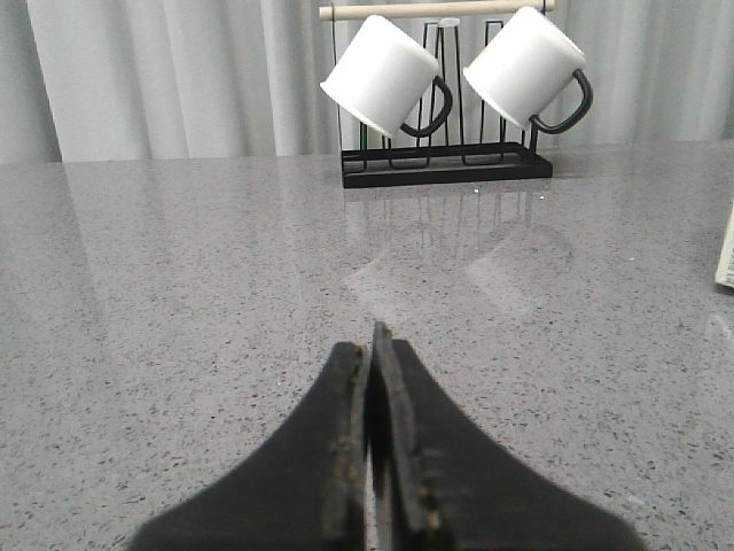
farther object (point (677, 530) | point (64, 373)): point (64, 373)
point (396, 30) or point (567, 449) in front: point (567, 449)
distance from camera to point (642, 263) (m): 0.392
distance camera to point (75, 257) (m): 0.446
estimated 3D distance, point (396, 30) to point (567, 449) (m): 0.414
